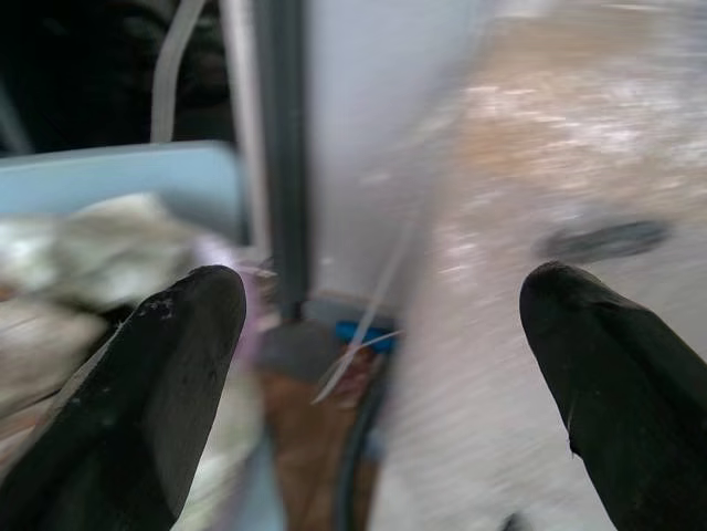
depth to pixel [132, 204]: 42 centimeters
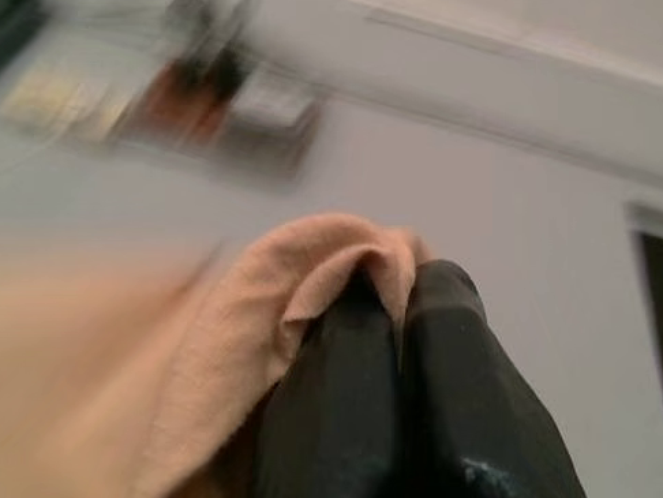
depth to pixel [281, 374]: 7 centimeters
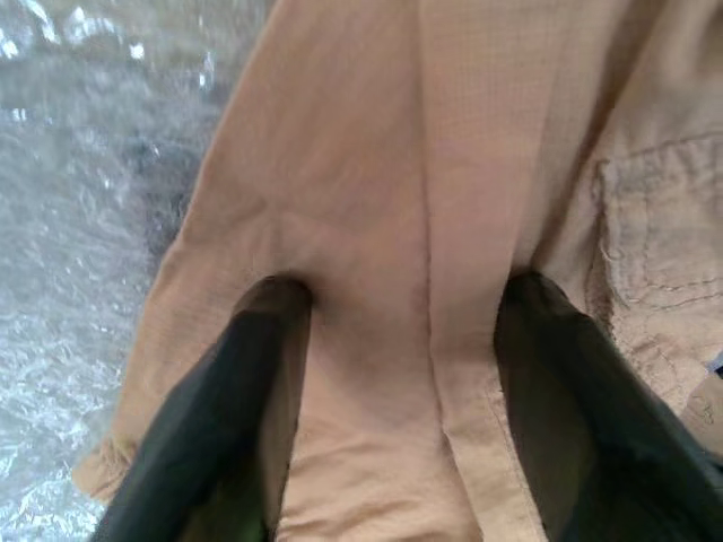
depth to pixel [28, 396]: 11 centimeters
